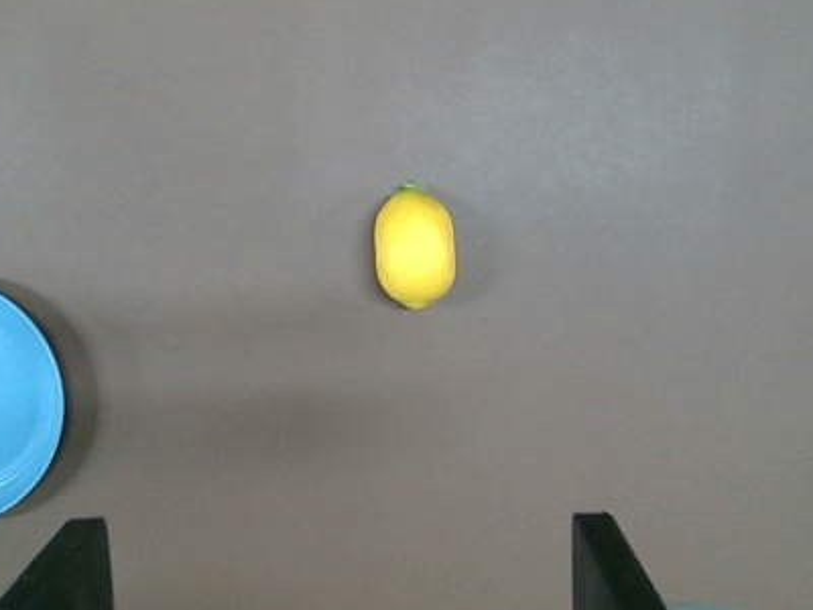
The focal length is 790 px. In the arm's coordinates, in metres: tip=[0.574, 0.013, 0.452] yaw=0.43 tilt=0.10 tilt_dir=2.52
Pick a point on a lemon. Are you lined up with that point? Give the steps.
Lemon: pixel (415, 226)
Where the gripper would land: (404, 304)
Offset right in the picture ~ 0.009 m
Offset up in the picture ~ 0.056 m
Picture right, in the arm's axes = (cos(yaw), sin(yaw)) = (cos(0.43), sin(0.43)) = (0.909, 0.417)
Picture up, in the arm's axes = (-sin(yaw), cos(yaw)) = (-0.417, 0.909)
Move = offset right * picture right + offset up * picture up = 0.009 * (0.909, 0.417) + 0.056 * (-0.417, 0.909) = (-0.015, 0.055) m
Goal = tip + move = (0.574, 0.013) + (-0.015, 0.055) = (0.559, 0.068) m
Length of the move = sqrt((-0.015)**2 + 0.055**2) = 0.057 m
Lined up (within 0.02 m)? 0.057 >= 0.02, so no
